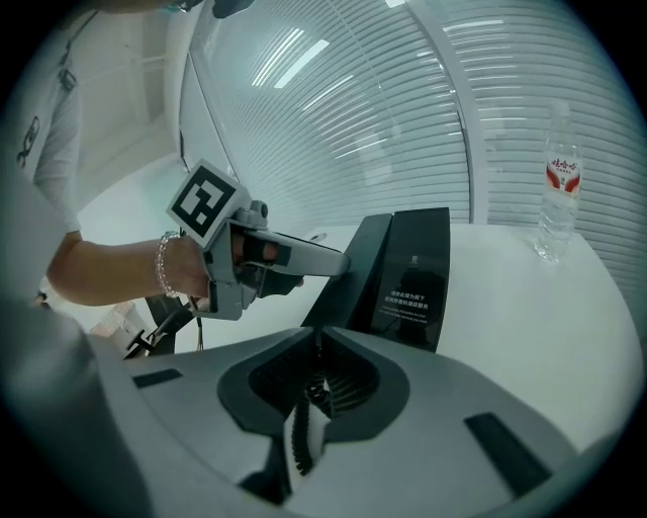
pixel 280,219 distance from viewpoint (cm): 80.6
pixel 341,198 depth value (cm): 50.3
less depth (pixel 189,275 vs pixel 288,157): pixel 189,275
pixel 438,305 depth from viewpoint (cm): 11.0
spatial distance pixel 280,219 to pixel 288,157 (cm): 35.0
3D distance between pixel 438,305 and pixel 341,198 (cm): 46.1
